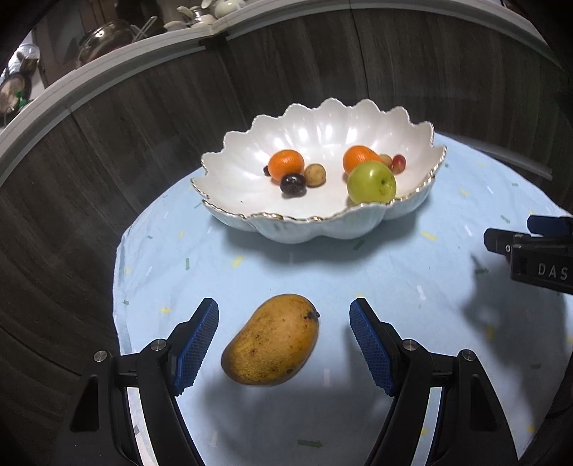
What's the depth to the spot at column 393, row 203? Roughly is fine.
Somewhere near 14 cm.
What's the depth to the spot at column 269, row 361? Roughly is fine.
Somewhere near 12 cm.
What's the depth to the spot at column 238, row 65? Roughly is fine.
Somewhere near 46 cm.
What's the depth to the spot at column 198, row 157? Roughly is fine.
Somewhere near 50 cm.
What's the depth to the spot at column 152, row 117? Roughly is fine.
Somewhere near 36 cm.
